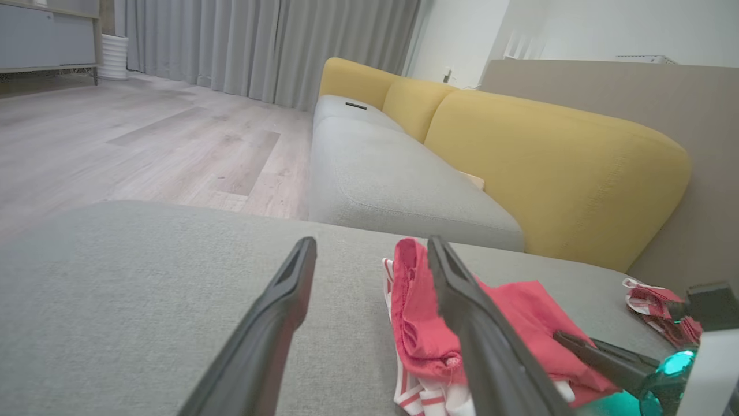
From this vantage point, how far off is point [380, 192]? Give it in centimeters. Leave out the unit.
68.1
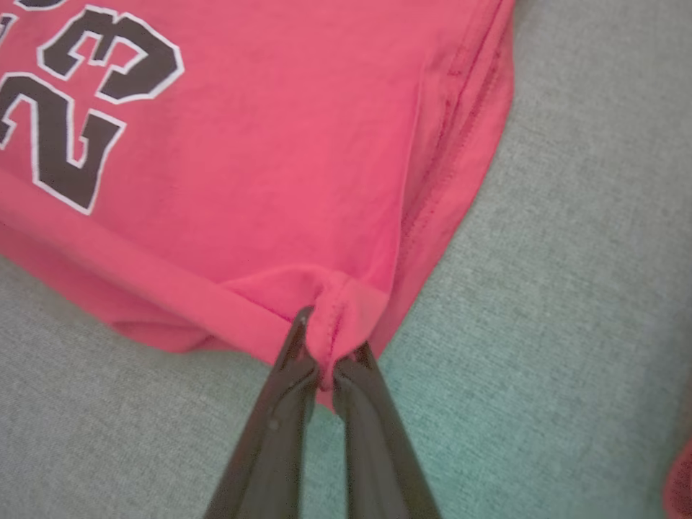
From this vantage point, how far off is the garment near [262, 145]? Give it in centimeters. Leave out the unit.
15.4
